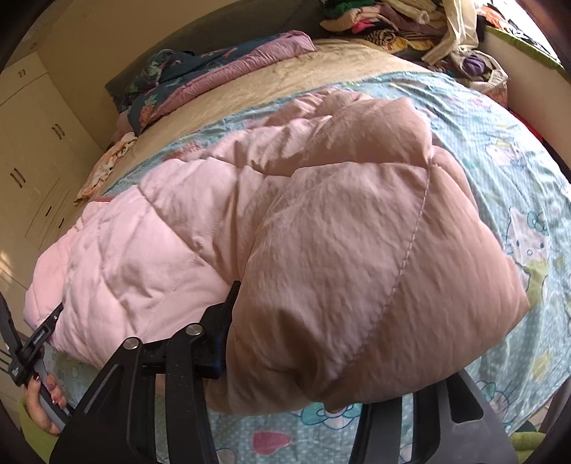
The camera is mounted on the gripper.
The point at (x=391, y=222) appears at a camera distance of 6 centimetres.
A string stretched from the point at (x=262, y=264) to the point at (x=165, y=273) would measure 9 centimetres.
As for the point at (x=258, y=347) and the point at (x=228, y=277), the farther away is the point at (x=228, y=277).
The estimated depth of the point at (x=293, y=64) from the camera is 76 centimetres.
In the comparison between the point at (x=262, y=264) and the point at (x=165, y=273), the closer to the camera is the point at (x=262, y=264).
